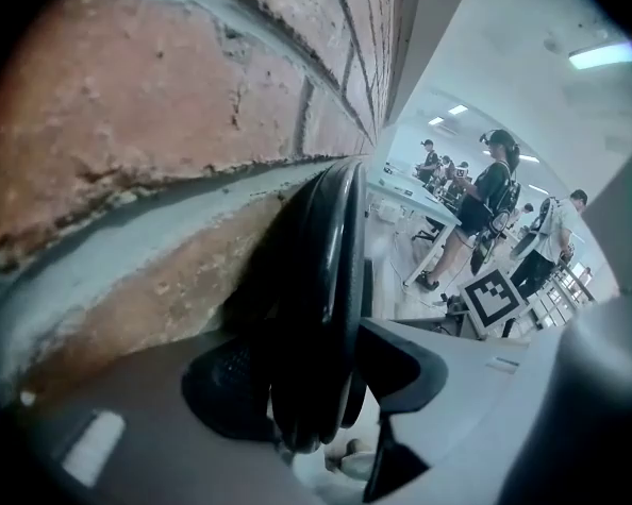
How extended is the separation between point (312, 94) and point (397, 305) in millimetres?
1432

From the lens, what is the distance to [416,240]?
2242 mm

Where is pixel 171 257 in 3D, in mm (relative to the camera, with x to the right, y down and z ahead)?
(-42, 2, 38)

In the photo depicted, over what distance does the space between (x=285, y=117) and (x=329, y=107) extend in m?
0.063

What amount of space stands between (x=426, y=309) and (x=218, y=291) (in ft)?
5.320

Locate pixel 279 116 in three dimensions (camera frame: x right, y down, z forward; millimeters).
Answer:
(-16, -58, 55)

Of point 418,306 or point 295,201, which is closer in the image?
point 295,201

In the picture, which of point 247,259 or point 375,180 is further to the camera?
point 375,180

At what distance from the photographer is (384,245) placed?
6.317 ft

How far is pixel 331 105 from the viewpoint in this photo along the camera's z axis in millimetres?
94

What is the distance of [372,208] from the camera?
2.784m

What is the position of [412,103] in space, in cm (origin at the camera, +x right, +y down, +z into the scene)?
(121.5, -185.3, 134.8)

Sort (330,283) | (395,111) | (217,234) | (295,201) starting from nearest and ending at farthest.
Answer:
(217,234) < (330,283) < (295,201) < (395,111)

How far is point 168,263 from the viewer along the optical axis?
3.7cm

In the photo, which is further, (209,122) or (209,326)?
(209,326)

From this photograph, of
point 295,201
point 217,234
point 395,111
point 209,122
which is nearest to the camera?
point 209,122

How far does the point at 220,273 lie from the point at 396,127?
8.024ft

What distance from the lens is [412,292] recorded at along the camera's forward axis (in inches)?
53.66

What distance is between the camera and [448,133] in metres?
2.828

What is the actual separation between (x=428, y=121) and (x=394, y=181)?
12.600 ft

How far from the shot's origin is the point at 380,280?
141.4 centimetres

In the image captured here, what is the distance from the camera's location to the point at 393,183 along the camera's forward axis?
115.0 centimetres

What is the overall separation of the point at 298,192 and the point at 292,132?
46 mm
